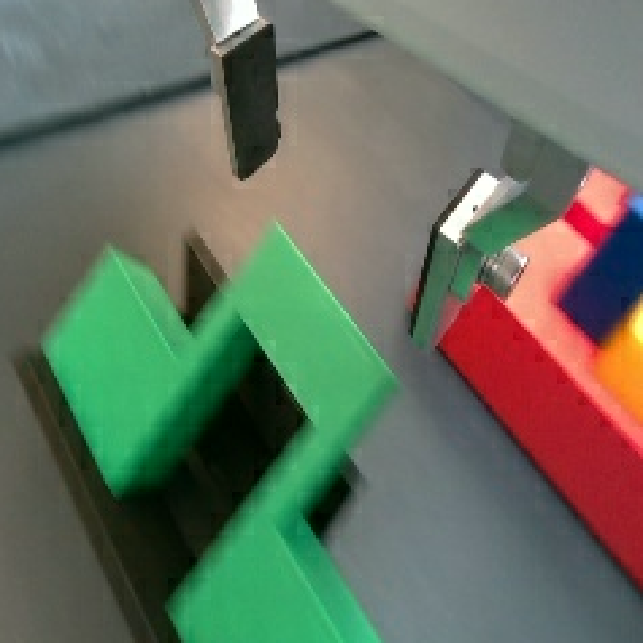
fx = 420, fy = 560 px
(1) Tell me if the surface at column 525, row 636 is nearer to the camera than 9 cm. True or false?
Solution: False.
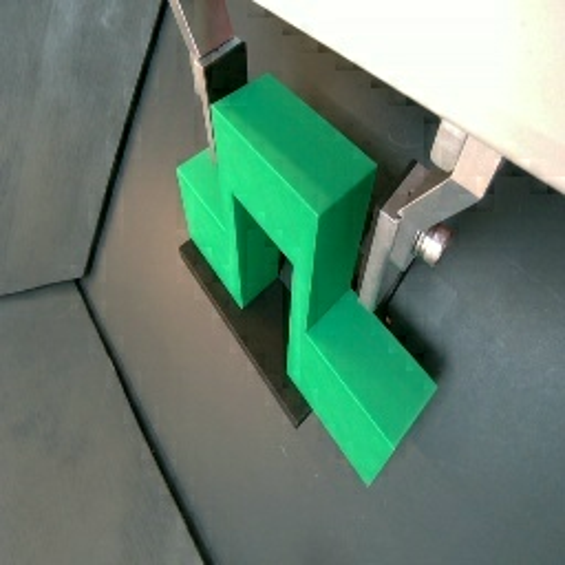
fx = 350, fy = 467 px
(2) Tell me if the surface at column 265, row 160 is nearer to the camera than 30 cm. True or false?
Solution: True.
